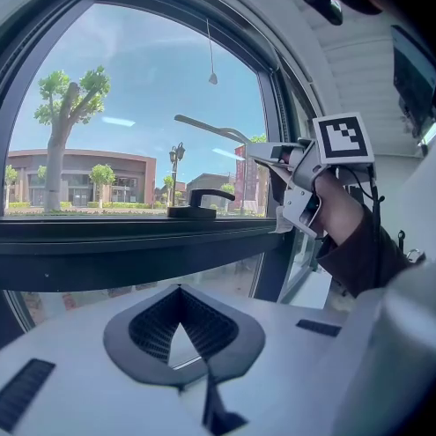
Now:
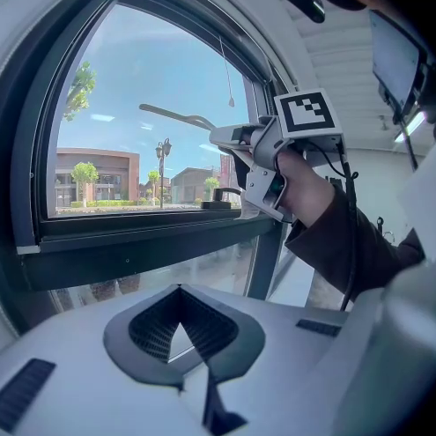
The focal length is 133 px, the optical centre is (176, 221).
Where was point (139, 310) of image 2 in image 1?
on the gripper
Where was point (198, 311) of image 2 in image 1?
on the gripper
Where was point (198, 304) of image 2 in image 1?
on the gripper
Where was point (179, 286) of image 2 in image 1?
on the gripper
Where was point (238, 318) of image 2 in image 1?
on the gripper
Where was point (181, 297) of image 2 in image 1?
on the gripper
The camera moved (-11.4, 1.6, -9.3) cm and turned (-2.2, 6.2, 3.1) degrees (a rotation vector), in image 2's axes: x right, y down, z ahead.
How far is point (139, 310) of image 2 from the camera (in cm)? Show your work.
Same point in image 1: it moves with the camera, so can't triangulate
Depth by eye: about 6.8 cm
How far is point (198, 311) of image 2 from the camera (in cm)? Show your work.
Same point in image 1: it moves with the camera, so can't triangulate
Depth by eye: about 8.1 cm
